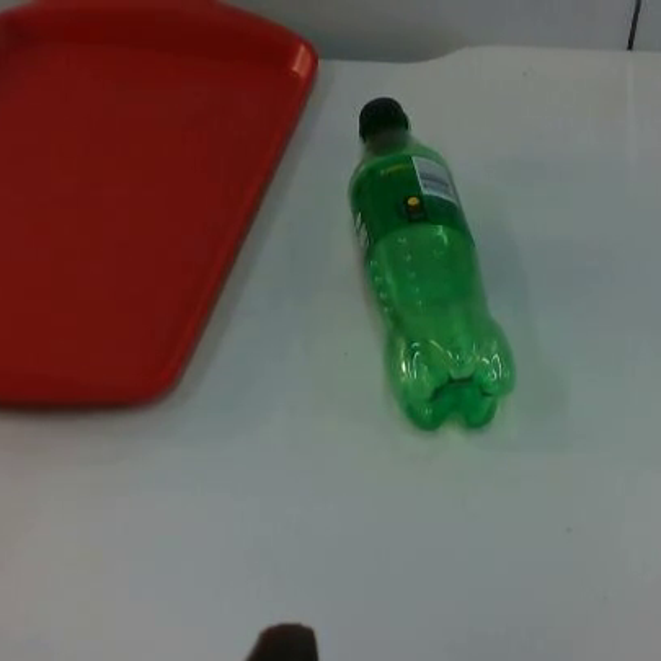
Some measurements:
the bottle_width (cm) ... 5.6
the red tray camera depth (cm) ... 60.4
